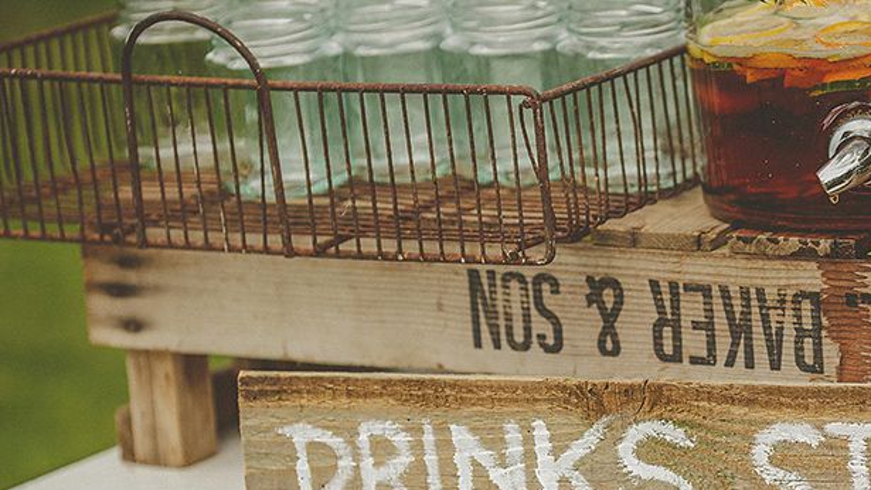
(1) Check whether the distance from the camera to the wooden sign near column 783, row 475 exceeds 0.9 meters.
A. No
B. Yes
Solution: B.
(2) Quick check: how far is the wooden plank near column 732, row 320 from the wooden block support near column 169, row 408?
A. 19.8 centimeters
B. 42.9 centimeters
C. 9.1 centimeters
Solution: B.
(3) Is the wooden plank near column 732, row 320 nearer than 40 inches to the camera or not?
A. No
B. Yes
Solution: A.
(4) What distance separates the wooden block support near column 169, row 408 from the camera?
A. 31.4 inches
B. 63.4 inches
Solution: B.
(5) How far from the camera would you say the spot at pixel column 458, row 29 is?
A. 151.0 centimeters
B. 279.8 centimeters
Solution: A.
